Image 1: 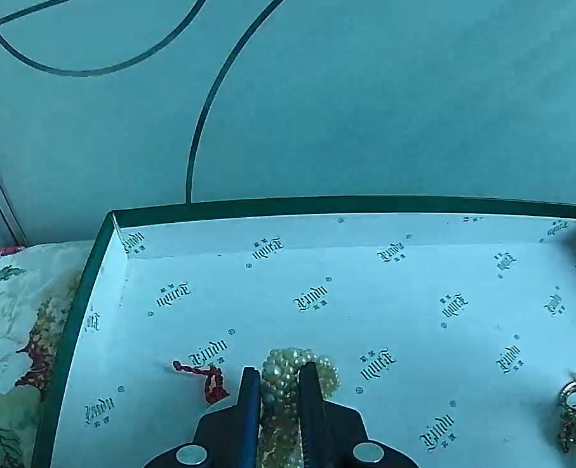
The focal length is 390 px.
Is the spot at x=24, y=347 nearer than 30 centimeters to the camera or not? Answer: Yes.
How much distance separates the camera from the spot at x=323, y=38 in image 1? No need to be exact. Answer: 21 centimeters.
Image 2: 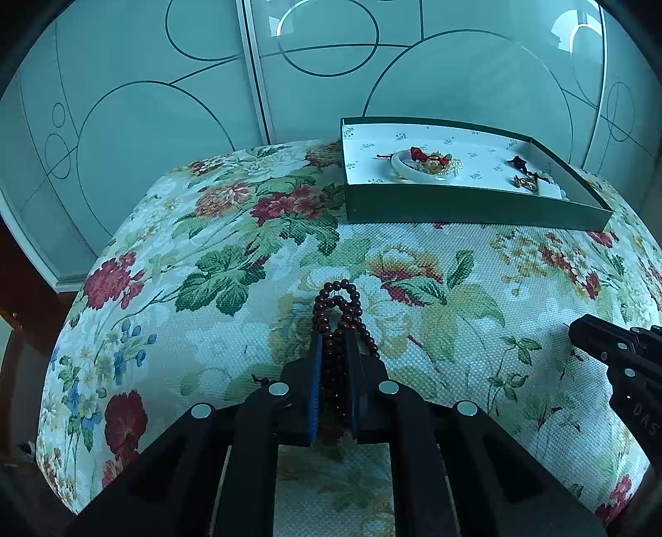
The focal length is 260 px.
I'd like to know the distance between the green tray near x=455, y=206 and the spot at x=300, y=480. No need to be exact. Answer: 21 centimeters.
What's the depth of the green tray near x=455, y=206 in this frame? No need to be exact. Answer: 18 centimeters.
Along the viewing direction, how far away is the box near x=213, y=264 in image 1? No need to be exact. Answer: 21 centimeters.
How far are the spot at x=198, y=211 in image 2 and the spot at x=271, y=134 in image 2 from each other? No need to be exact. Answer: 22 centimeters.
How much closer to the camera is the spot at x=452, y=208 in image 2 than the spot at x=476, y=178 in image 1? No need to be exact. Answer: 9 centimeters.
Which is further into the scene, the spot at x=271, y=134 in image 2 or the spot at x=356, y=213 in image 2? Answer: The spot at x=271, y=134 in image 2.
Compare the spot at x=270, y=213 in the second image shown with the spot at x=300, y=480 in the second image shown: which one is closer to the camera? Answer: The spot at x=300, y=480 in the second image shown.
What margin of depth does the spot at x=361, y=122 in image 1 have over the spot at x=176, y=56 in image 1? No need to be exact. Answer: 4 centimeters.
